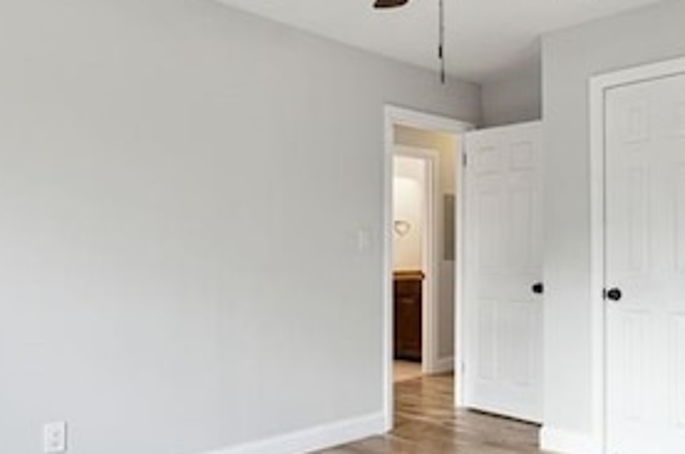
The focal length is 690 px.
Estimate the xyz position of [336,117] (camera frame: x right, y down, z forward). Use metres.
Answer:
(0.00, -0.66, 4.37)

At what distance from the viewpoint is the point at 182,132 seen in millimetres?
3712

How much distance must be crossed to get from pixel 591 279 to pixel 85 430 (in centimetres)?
271

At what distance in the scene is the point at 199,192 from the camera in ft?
12.3

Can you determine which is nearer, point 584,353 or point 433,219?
point 584,353

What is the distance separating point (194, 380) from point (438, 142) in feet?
12.3

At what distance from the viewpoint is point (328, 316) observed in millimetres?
4268

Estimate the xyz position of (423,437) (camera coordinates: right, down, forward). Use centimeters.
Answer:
(54, 137, 430)

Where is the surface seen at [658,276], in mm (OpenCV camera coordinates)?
(1714, 268, 3452)

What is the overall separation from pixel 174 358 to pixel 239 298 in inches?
18.5

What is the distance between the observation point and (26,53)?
3298 millimetres

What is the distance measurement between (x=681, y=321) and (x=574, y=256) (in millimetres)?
741

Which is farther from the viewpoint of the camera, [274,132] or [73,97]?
[274,132]

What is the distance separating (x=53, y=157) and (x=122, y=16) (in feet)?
2.53

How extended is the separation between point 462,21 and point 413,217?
452 cm

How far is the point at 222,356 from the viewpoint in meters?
3.80

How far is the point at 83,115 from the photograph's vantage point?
342cm

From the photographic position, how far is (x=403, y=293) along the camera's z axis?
7.39 metres

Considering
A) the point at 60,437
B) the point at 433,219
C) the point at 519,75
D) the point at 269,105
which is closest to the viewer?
the point at 60,437

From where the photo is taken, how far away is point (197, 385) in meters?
3.70

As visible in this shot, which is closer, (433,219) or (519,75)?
(519,75)

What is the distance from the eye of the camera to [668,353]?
3385mm

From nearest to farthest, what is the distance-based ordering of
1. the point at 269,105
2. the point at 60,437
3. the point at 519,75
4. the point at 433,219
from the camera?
the point at 60,437 → the point at 269,105 → the point at 519,75 → the point at 433,219
